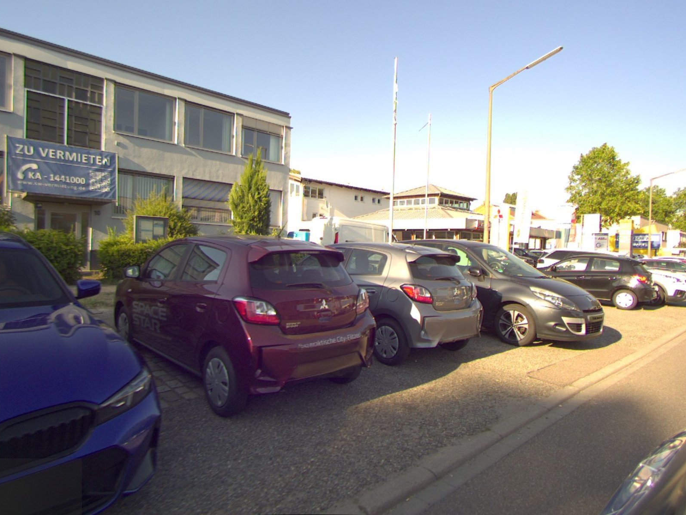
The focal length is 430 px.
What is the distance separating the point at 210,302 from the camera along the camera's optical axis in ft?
11.9

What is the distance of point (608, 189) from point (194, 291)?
59.9 meters

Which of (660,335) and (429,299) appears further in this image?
(660,335)

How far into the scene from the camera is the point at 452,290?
214 inches

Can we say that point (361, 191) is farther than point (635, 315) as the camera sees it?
Yes

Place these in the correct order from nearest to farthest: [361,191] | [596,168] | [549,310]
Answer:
[549,310] → [361,191] → [596,168]

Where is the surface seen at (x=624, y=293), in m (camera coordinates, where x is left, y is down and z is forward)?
(-8.03, 0.99, 12.88)

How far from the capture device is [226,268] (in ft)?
12.2

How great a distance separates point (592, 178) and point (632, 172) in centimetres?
396

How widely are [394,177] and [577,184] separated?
46.0m

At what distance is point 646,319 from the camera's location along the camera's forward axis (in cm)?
1066

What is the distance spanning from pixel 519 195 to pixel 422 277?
2775cm

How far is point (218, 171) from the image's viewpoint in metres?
18.7

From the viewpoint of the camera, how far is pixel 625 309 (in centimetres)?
1224

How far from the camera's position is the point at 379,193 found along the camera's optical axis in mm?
52615

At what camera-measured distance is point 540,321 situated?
682 cm

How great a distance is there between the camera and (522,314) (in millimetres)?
7088

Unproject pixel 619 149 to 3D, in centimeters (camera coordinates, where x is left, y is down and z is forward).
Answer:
(-3386, -1272, 5509)

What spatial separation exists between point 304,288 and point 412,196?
1608 inches

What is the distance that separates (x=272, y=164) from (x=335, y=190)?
26952 mm

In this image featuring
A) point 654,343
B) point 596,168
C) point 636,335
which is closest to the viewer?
point 654,343

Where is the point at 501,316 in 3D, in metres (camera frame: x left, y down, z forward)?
(-2.60, 0.93, 7.28)
